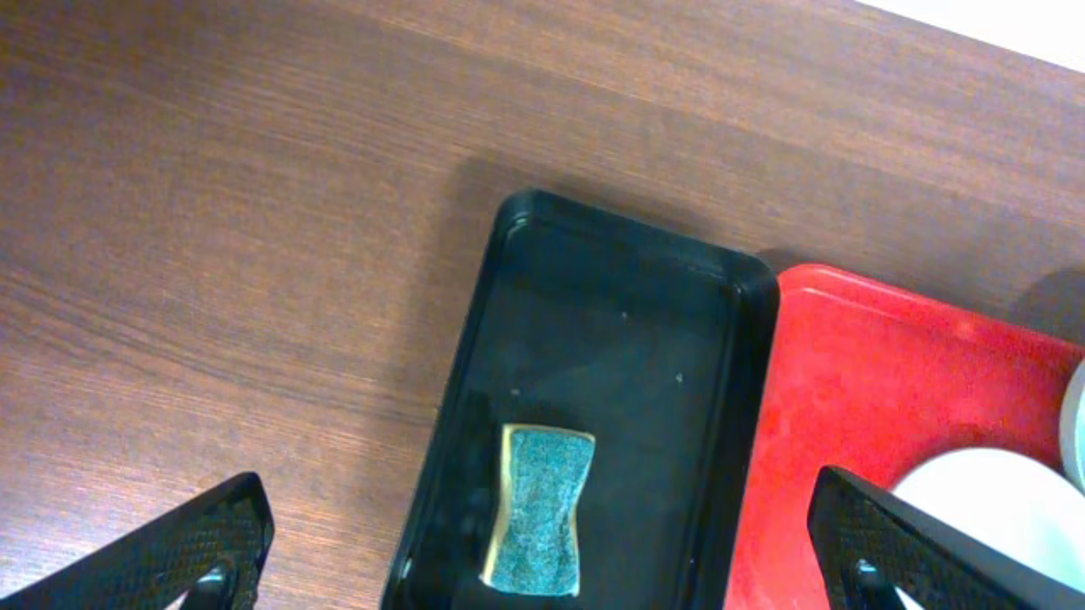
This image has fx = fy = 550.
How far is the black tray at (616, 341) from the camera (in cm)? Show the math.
Physical span ≈ 18.9 cm
Opposite edges: (446, 395), (743, 484)
Span in the image = √((743 − 446)² + (484 − 395)²) = 310 px
Depth = focal length × physical span ÷ span in the image = 550 × 18.9 ÷ 310 = 33.5 cm
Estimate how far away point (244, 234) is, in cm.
35.1
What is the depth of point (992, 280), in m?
0.422
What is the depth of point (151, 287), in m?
0.337
